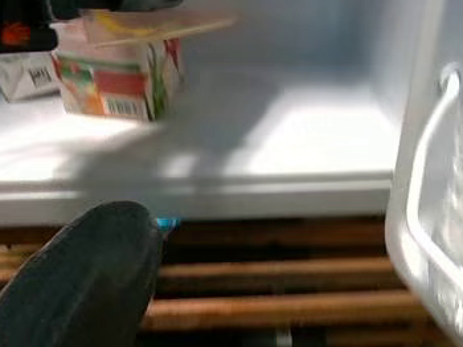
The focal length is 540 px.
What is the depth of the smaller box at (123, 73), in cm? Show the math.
Physical span ≈ 8.8 cm
Endpoints: (54, 62), (183, 84)
Apparent span = √((183 − 54)² + (84 − 62)²) = 131 px
Distance from the camera = focal length × physical span ÷ apparent span = 540 × 8.8 ÷ 131 = 36.3 cm
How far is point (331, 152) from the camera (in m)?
0.33
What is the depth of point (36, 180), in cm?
31.3
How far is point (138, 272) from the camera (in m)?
0.09
